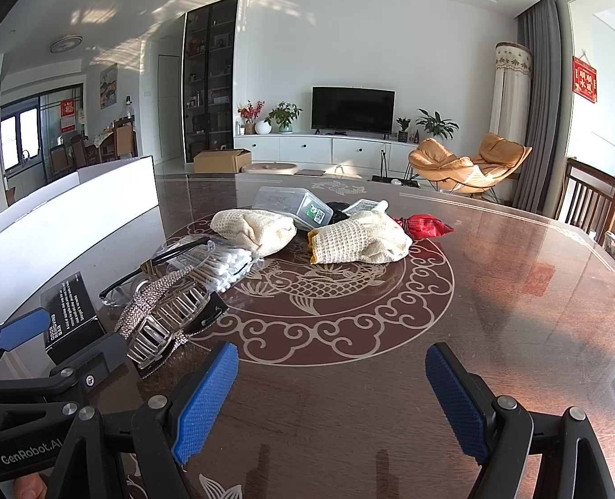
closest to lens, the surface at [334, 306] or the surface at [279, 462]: surface at [279, 462]
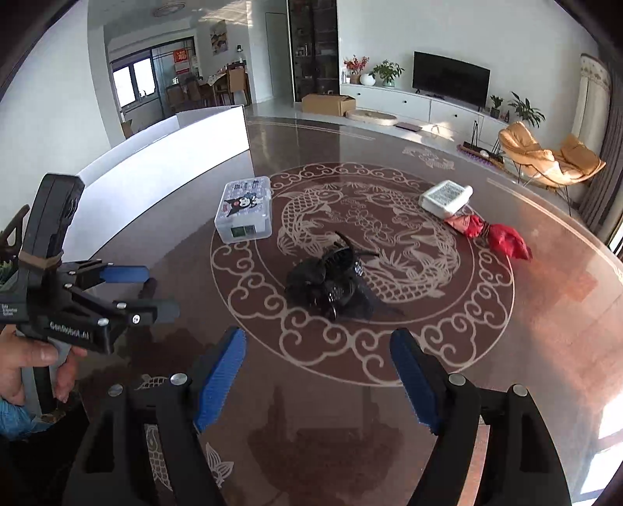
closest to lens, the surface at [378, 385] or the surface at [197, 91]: surface at [378, 385]
